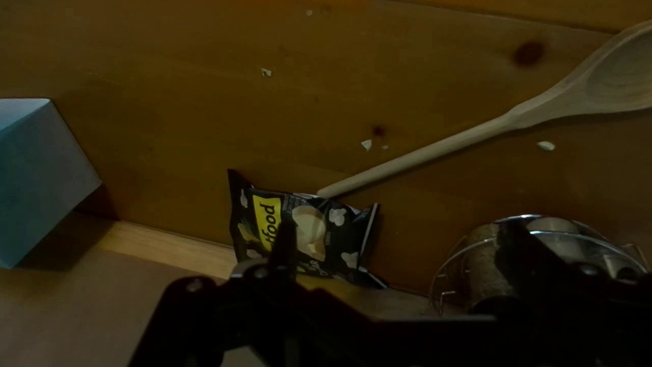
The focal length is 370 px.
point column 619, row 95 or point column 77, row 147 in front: point column 619, row 95
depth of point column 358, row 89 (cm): 29.5
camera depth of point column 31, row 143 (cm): 36.1
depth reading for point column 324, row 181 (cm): 36.3
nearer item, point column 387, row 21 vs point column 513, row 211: point column 387, row 21
